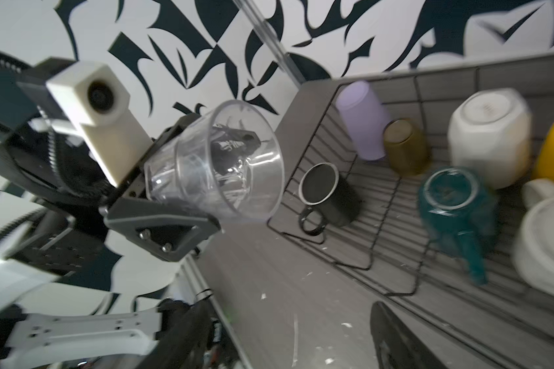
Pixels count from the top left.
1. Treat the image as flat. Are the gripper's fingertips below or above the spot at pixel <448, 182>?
below
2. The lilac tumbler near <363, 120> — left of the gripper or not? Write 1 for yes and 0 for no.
0
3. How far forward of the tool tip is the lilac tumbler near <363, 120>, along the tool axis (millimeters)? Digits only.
337
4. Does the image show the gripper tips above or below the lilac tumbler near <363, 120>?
below
